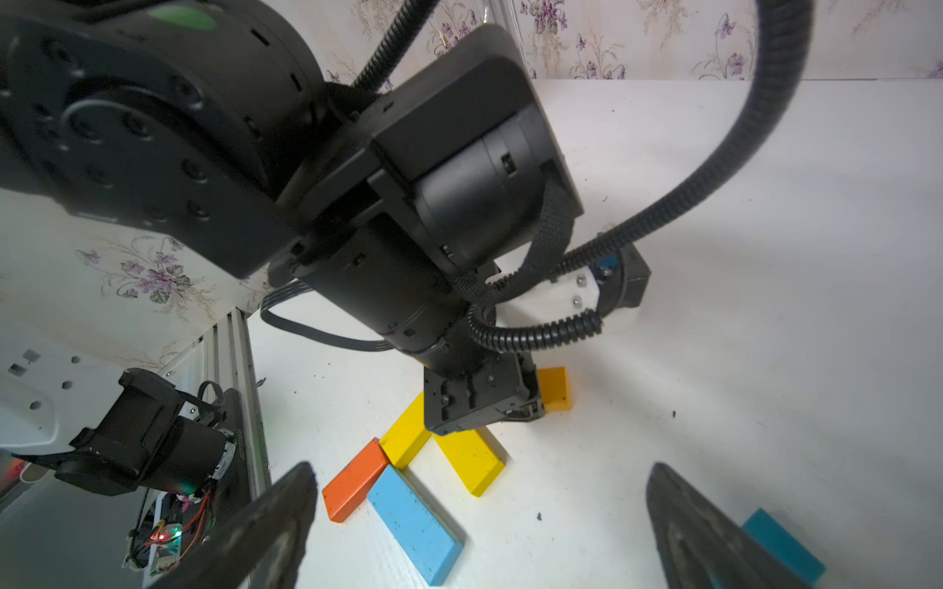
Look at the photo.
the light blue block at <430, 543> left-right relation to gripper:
Left.
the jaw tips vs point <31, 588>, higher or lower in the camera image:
Higher.
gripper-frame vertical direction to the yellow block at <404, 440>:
Down.
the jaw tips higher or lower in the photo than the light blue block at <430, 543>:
Higher.
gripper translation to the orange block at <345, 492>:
Left: 11.1 cm, down: 18.0 cm, forward: 11.8 cm.
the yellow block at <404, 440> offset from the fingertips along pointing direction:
14.2 cm.
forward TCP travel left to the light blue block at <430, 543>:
7.1 cm.
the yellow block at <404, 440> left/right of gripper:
Left.
